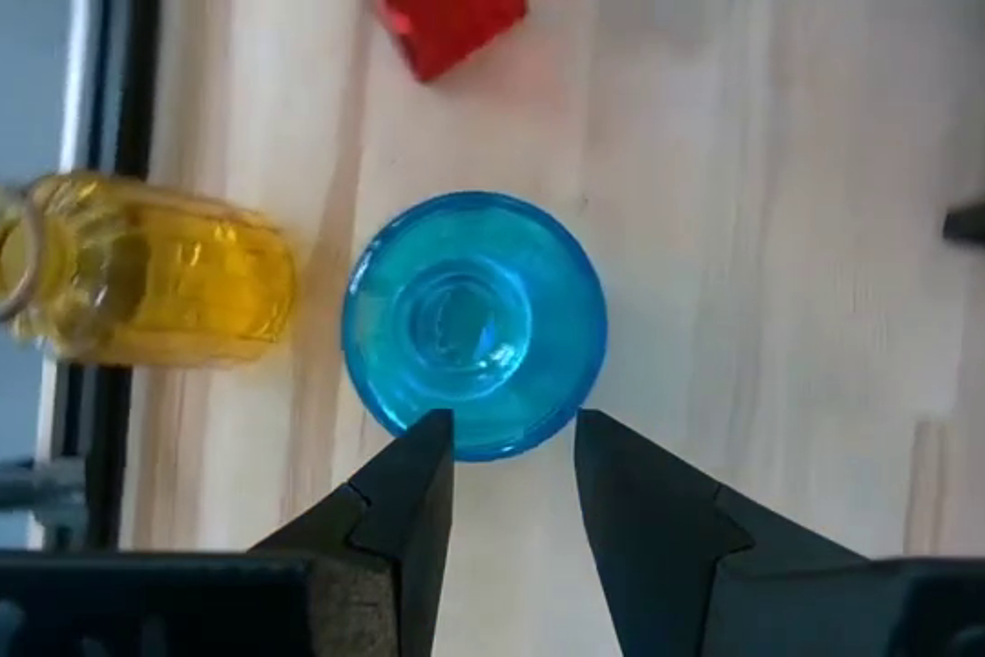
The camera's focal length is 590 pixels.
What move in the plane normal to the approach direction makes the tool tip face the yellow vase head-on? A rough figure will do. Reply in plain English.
11 cm left and 1 cm up to line up with the yellow vase.

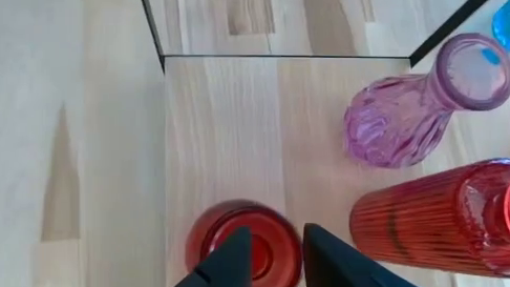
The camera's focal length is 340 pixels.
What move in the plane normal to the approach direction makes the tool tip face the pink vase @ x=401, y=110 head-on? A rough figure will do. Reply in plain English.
8 cm right and 3 cm up to line up with the pink vase @ x=401, y=110.

